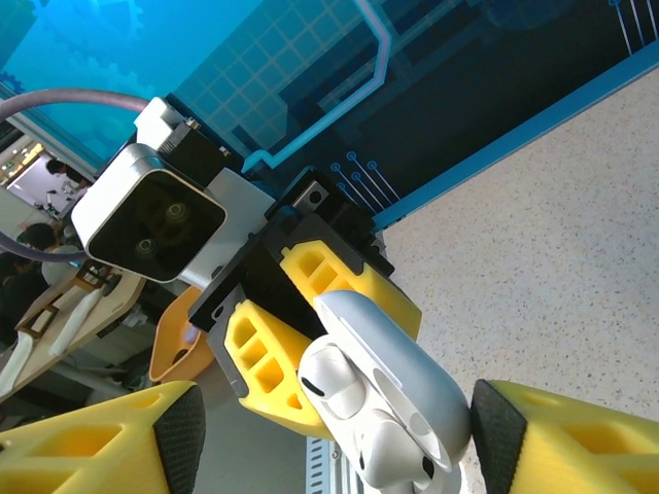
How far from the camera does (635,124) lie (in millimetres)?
533

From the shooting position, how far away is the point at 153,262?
0.555 ft

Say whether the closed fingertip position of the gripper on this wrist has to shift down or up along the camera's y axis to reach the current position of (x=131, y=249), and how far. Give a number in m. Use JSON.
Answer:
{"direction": "up", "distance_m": 0.035}

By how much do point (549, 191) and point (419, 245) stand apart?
0.670 ft

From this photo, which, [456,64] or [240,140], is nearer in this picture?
[456,64]

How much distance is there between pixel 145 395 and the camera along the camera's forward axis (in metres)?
0.08

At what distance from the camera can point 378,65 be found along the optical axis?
0.64m

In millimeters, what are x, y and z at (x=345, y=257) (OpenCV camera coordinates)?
(6, 3, 159)

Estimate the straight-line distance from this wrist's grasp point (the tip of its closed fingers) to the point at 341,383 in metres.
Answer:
0.03

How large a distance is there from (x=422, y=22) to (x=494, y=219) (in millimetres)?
314

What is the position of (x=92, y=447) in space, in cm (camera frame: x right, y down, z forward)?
(-4.2, 3.4, 7.0)

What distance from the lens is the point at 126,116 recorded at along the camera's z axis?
0.68m

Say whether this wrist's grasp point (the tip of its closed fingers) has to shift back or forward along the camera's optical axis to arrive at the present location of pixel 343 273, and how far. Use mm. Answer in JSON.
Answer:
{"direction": "forward", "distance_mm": 62}

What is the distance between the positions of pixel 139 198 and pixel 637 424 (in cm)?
15.4

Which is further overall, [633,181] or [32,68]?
[32,68]

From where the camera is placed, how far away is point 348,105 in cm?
67.5

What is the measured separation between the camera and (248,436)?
64.8cm

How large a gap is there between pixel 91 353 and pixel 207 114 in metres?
1.93

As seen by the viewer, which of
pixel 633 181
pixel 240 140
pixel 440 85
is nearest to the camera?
pixel 633 181

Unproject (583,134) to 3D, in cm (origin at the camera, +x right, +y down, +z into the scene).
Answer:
(36.7, -17.0, 58.1)

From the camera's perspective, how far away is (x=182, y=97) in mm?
661

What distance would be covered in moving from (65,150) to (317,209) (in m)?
0.68

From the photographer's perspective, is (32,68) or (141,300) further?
(141,300)

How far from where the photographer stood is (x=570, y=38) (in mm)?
614

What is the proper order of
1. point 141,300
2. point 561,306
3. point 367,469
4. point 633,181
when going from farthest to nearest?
point 141,300 → point 633,181 → point 561,306 → point 367,469

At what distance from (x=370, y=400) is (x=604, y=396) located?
366mm

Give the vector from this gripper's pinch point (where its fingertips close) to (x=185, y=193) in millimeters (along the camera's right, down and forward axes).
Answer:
(-58, -57, 64)
